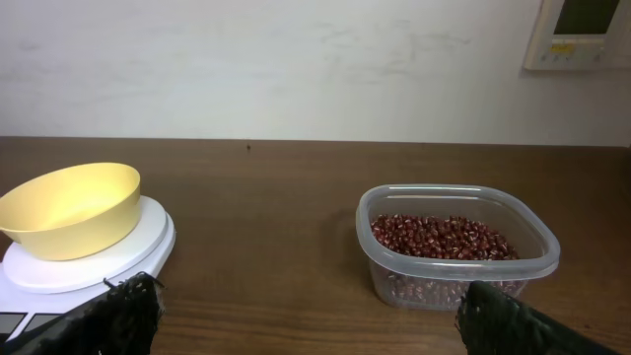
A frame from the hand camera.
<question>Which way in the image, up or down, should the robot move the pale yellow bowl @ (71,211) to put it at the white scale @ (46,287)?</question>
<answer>down</answer>
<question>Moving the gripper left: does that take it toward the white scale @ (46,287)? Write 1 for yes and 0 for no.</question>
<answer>1</answer>
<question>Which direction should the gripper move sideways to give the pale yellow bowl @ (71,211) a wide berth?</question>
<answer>right</answer>
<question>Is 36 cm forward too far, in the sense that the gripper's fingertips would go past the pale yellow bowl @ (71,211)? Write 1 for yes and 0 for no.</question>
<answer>1</answer>
